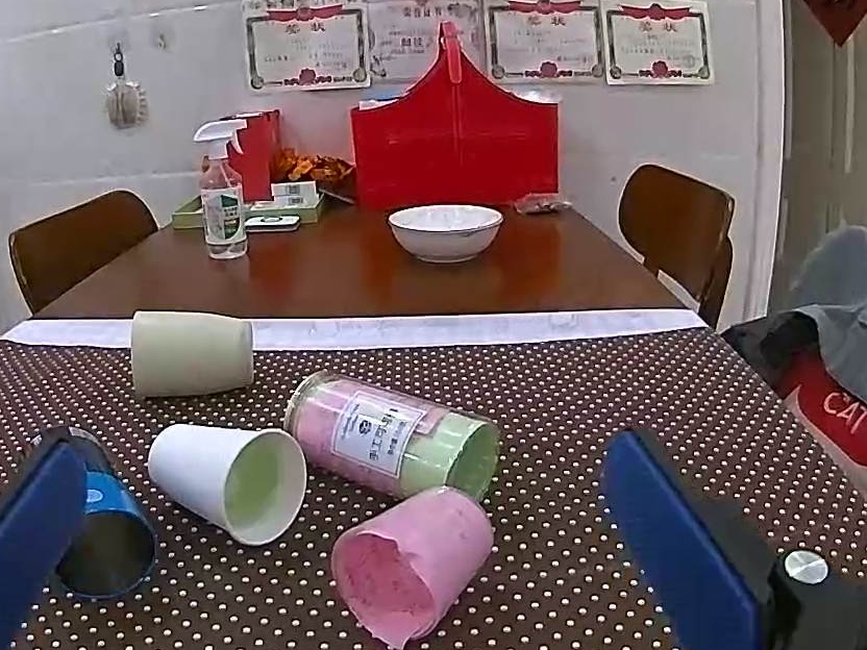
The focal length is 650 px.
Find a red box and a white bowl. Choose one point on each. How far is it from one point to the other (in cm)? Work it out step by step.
Red box: pixel (454, 140), depth ≈ 124.5 cm
White bowl: pixel (443, 234), depth ≈ 88.7 cm
Difference across the image ≈ 21.4 cm
Depth difference = 124.5 - 88.7 = 35.8 cm
Straight-line distance = √(difference across the image² + depth difference²) = √(21.4² + 35.8²) = 41.7 cm
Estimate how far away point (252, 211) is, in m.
1.252
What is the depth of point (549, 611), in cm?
29.8
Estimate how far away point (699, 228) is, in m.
0.953
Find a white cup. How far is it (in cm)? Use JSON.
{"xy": [257, 465], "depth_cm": 39.6}
